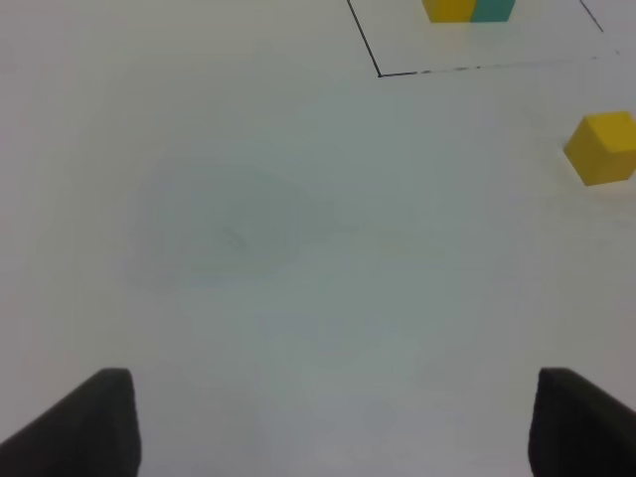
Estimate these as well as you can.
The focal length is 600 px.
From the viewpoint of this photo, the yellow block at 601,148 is 0.44 meters away.
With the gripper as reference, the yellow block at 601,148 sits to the right.
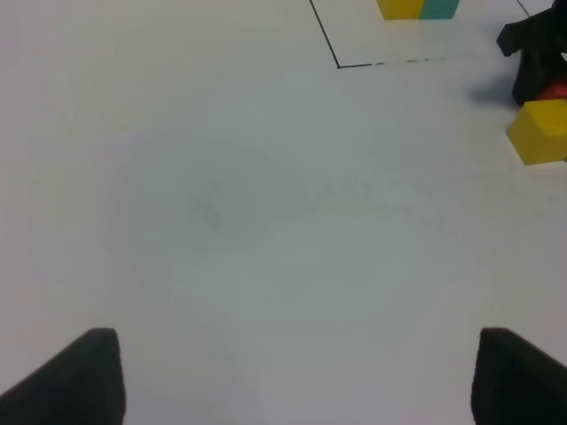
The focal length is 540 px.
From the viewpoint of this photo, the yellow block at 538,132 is 0.44 meters away.
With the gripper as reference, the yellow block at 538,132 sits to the right.
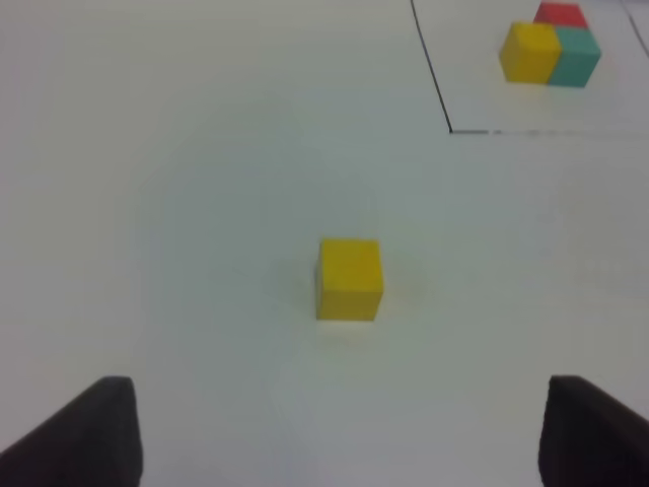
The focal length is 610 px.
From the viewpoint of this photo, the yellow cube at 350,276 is 0.37 meters away.
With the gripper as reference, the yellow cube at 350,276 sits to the right.
